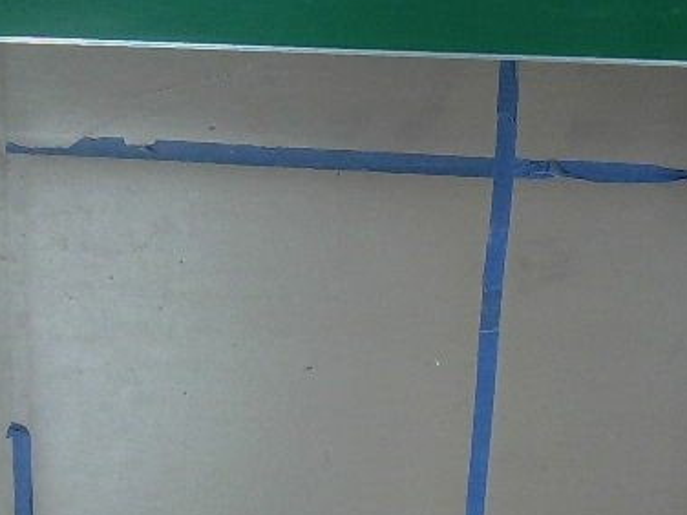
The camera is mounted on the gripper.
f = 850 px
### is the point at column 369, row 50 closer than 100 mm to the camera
no

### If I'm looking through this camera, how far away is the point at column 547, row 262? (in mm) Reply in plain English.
By my estimate, the point at column 547, row 262 is 431 mm from the camera.

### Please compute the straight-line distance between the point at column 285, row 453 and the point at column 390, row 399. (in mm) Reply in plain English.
A string stretched from the point at column 285, row 453 to the point at column 390, row 399 would measure 64 mm.

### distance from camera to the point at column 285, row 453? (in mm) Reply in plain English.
In camera coordinates, the point at column 285, row 453 has a depth of 456 mm.

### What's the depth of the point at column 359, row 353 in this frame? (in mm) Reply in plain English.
Looking through the camera, the point at column 359, row 353 is about 445 mm away.

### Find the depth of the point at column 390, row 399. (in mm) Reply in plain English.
The point at column 390, row 399 has a depth from the camera of 448 mm.

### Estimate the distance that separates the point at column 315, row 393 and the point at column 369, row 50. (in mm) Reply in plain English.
The 3D distance between the point at column 315, row 393 and the point at column 369, row 50 comes to 188 mm.

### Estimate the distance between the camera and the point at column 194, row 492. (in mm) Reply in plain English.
In this image, the depth of the point at column 194, row 492 is roughly 462 mm.

